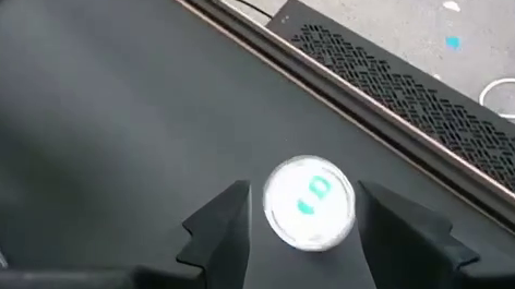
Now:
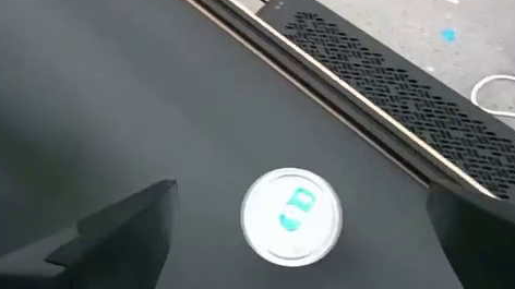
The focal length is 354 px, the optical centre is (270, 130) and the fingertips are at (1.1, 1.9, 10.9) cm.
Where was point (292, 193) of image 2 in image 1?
[310, 181]
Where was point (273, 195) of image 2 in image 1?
[292, 182]
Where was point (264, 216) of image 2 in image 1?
[284, 200]
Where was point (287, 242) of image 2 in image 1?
[305, 226]
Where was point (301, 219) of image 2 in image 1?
[317, 204]
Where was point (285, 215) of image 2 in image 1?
[302, 200]
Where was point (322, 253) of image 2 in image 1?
[337, 238]
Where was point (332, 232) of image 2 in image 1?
[345, 219]
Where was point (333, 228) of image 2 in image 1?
[346, 215]
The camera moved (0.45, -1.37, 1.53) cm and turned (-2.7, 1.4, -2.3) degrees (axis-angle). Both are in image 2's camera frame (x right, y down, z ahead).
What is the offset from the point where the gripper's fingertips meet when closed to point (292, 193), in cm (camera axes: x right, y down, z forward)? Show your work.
In image 1: (310, 181)
Lens distortion: small
With the camera's turn undone = (310, 181) rotated by (2.7, -1.4, 2.3) degrees = (299, 165)
Parallax in y = 165 - 193 = -28 px
Pixels from centre = 165 - 130 = 35 px
Depth = (focal length * move down - pixels from centre * move ahead) / parallax = (354 * (-1.37) - 35 * 1.53) / (-28) = (-484.98 - 53.55) / (-28) = -538.53 / (-28) = 19.2 cm
Right of the camera = (x - centre x) * depth / focal length = (292 - 270) * 19.2 / 354 = 1.2 cm
Down from the camera = (y - centre y) * depth / focal length = (193 - 130) * 19.2 / 354 = 3.4 cm
Offset = (right, down, depth) - fingertips = (1.2, 3.4, 19.2) - (1.1, 1.9, 10.9) = (0.1, 1.5, 8.3) cm
Is that point where the fingertips would close? no
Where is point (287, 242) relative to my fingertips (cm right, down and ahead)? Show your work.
In image 1: (305, 226)
Lens distortion: small
With the camera's turn undone = (305, 226) rotated by (2.7, -1.4, 2.3) degrees = (292, 209)
Parallax in y = 209 - 242 = -33 px
Pixels from centre = 209 - 130 = 79 px
Depth = (focal length * move down - pixels from centre * move ahead) / parallax = (354 * (-1.37) - 79 * 1.53) / (-33) = (-484.98 - 120.87) / (-33) = -605.85 / (-33) = 18.4 cm
Right of the camera = (x - centre x) * depth / focal length = (287 - 270) * 18.4 / 354 = 0.9 cm
Down from the camera = (y - centre y) * depth / focal length = (242 - 130) * 18.4 / 354 = 5.8 cm
Offset = (right, down, depth) - fingertips = (0.9, 5.8, 18.4) - (1.1, 1.9, 10.9) = (-0.2, 3.9, 7.5) cm
Is that point where the fingertips would close? no
